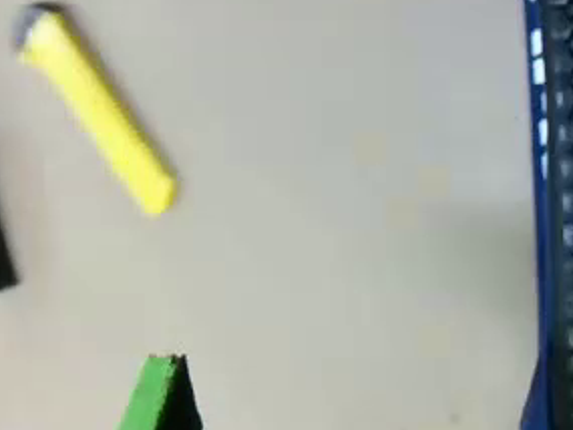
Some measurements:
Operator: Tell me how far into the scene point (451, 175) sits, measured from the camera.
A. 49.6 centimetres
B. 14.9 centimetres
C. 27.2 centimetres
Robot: C.
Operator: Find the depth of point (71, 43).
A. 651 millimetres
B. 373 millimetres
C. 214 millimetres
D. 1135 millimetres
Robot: B.
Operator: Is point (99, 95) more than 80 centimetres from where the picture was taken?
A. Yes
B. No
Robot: B.
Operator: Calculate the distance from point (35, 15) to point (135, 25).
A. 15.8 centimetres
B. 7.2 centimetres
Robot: B.
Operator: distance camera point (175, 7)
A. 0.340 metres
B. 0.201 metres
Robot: A.
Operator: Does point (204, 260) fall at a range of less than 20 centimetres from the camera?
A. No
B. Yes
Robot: A.
